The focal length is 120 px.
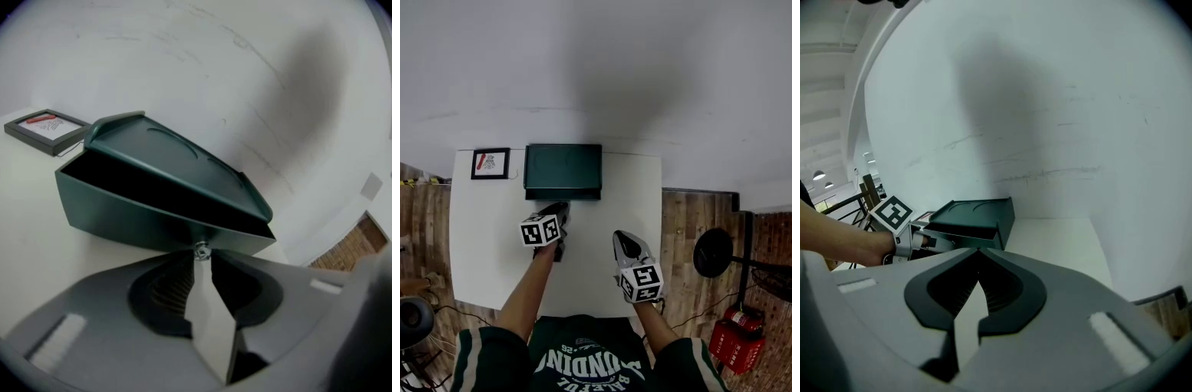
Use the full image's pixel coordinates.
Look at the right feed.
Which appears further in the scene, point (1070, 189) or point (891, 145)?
point (891, 145)

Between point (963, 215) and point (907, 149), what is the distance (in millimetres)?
459

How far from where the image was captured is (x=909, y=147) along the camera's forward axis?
1.442 feet

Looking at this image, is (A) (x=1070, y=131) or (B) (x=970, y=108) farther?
(B) (x=970, y=108)

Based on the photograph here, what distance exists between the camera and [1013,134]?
287 millimetres

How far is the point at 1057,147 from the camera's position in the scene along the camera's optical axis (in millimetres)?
264

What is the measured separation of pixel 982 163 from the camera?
35.1 centimetres

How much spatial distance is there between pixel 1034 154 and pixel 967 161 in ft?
0.688

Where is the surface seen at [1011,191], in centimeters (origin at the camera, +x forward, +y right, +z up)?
(35.5, 4.8, 1.5)

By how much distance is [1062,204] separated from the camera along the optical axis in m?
0.314

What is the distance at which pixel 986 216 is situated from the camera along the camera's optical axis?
304 mm

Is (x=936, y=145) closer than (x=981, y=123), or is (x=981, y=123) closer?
(x=981, y=123)

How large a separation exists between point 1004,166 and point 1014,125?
0.384 feet

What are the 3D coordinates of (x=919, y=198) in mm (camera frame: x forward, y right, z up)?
(561, -428, -17)

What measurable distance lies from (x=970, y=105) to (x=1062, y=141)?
0.275 meters

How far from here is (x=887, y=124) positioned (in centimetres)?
43.7

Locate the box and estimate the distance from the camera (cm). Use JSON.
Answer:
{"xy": [973, 219], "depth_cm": 30.2}

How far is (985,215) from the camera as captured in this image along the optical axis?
0.308 metres
